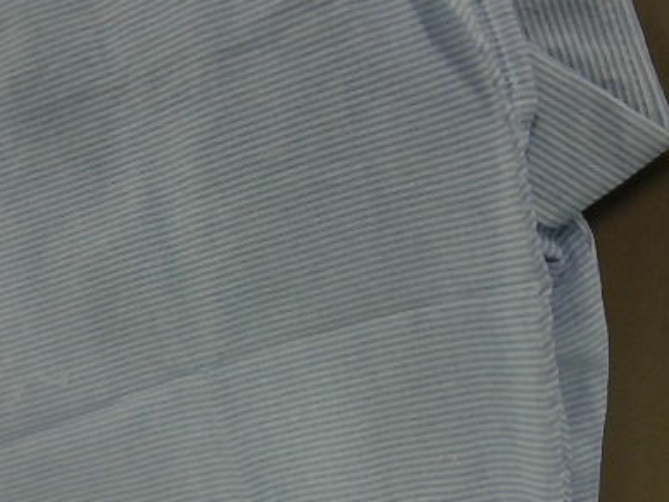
Query: What's the depth to the point at 190,114 (cm)?
Result: 27.1
Query: does the point at 573,280 sit further than 10 centimetres away from the lens
Answer yes or no.
Result: yes
Query: Depth to the point at 609,283, please. I need it in cm.
Result: 25.5
Query: Any idea how far the point at 190,114 is from the point at 573,280 (cm)?
Result: 13.8
Query: camera to the point at 231,235 distance pls
I need it in cm.
Result: 26.7
Query: Are the camera and the point at 585,237 separated by more than 60 centimetres? Answer yes or no.
Result: no
